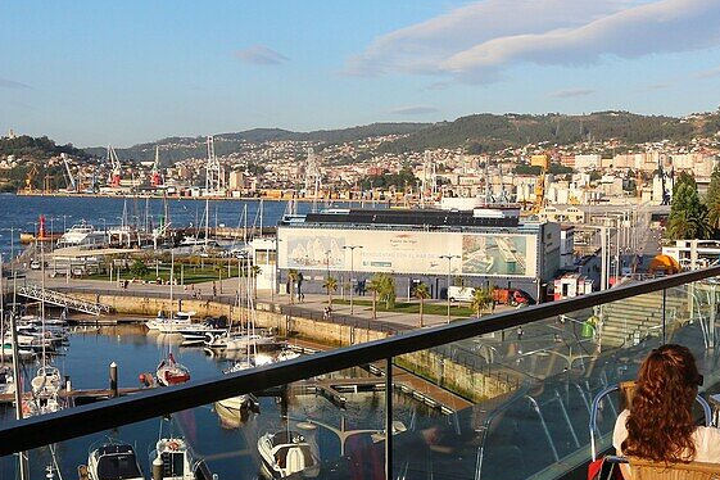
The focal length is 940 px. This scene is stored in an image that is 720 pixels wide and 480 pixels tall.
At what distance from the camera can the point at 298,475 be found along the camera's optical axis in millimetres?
2766

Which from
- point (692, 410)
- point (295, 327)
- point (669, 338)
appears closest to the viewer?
point (692, 410)

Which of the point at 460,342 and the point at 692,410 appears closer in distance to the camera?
the point at 692,410

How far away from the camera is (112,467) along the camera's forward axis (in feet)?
7.29

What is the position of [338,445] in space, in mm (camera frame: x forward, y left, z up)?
(2956, 68, -653)

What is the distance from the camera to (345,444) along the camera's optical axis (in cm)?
299

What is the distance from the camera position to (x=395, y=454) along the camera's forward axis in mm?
3245

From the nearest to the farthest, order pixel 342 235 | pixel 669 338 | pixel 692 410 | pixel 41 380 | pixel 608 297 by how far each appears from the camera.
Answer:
1. pixel 692 410
2. pixel 608 297
3. pixel 669 338
4. pixel 41 380
5. pixel 342 235

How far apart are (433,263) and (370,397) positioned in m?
70.5

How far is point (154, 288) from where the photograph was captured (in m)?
75.7

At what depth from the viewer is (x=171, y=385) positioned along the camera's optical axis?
8.05 ft

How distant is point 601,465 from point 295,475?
1101 millimetres

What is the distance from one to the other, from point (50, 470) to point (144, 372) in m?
49.1

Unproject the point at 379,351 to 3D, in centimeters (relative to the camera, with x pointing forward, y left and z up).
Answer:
(307, -6, -37)

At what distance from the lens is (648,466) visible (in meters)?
2.98

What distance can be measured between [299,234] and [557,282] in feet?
72.0

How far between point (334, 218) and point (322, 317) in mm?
19077

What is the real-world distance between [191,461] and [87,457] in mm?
285

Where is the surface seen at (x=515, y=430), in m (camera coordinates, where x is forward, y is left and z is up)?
(4.20, -0.70, -0.87)

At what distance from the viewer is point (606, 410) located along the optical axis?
497 centimetres

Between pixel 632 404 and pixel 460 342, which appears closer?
pixel 632 404

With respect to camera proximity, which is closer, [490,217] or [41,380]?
[41,380]

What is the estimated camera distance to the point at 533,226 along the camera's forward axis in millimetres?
74580
